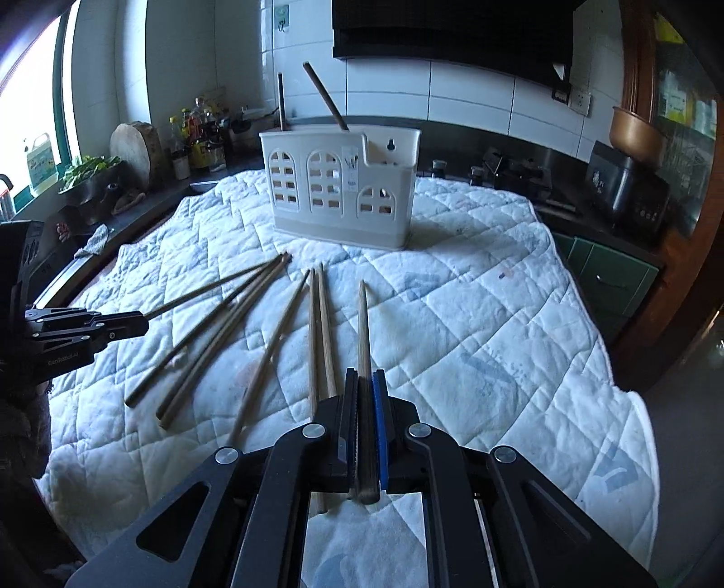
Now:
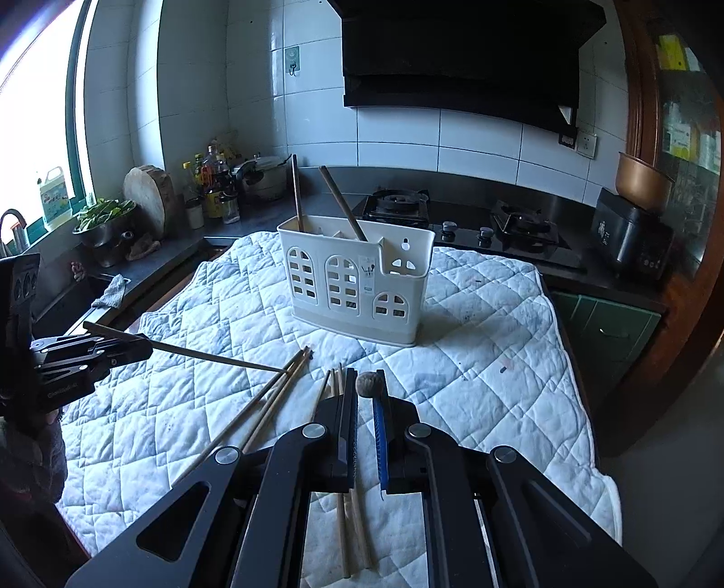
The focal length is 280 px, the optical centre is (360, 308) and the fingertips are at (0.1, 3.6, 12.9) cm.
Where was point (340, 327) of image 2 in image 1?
[323, 232]
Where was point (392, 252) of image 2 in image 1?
[377, 154]
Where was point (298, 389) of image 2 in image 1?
[274, 289]
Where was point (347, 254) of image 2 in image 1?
[330, 147]
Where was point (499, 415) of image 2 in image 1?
[503, 318]
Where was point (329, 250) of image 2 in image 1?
[311, 146]
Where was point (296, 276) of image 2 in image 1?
[277, 182]
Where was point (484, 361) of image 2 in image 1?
[480, 267]
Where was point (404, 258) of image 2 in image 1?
[390, 159]
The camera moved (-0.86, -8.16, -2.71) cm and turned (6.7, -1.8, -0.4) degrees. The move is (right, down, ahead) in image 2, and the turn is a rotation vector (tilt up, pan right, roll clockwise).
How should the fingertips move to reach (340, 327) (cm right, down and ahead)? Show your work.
Same point in image 1: (323, 232)
Lens distortion: small
Without the rotation = (323, 232) rotated by (-6.7, 1.8, 0.4) degrees = (333, 266)
Disparity in y = 266 - 327 = -61 px
Pixels from centre = 266 - 308 = -42 px
Depth = (focal length * move down - pixels from centre * move ahead) / disparity = (280 * (-8.16) - (-42) * (-2.71)) / (-61) = (-2284.8 - 113.82) / (-61) = -2398.62 / (-61) = 39.3 cm
Right of the camera = (x - centre x) * depth / focal length = (340 - 360) * 39.3 / 280 = -2.8 cm
Down from the camera = (y - centre y) * depth / focal length = (327 - 308) * 39.3 / 280 = 2.7 cm
From the fingertips = (right, down, depth) - fingertips = (-2.8, 2.7, 39.3) - (0.1, 3.6, 12.9) = (-2.9, -0.9, 26.4) cm
Between the fingers? no
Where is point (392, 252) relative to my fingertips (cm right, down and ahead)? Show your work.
Same point in image 1: (377, 154)
Lens distortion: too large to triangulate
Depth by eye ~ 35.4 cm
Right of the camera = (x - centre x) * depth / focal length = (392 - 360) * 35.4 / 280 = 4.0 cm
Down from the camera = (y - centre y) * depth / focal length = (252 - 308) * 35.4 / 280 = -7.1 cm
From the fingertips = (right, down, depth) - fingertips = (4.0, -7.1, 35.4) - (0.1, 3.6, 12.9) = (3.9, -10.7, 22.5) cm
Between the fingers? no
